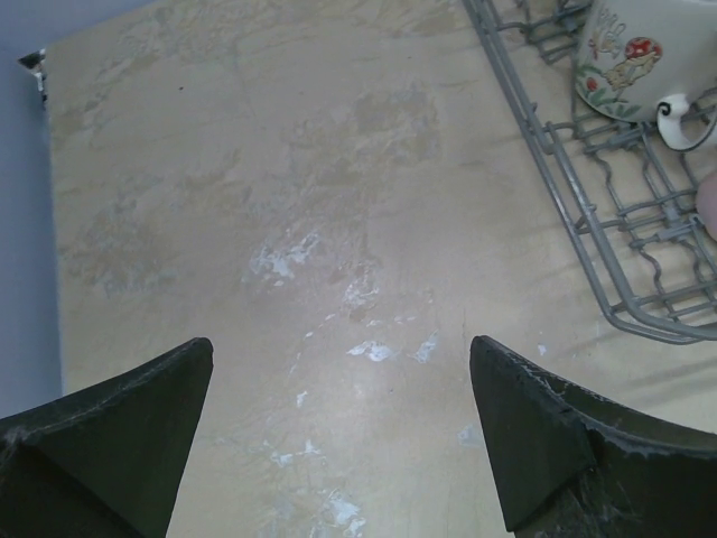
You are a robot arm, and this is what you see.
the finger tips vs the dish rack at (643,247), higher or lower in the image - lower
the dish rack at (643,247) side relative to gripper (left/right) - right
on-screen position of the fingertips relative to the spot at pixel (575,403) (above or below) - above
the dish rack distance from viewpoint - 328 millimetres
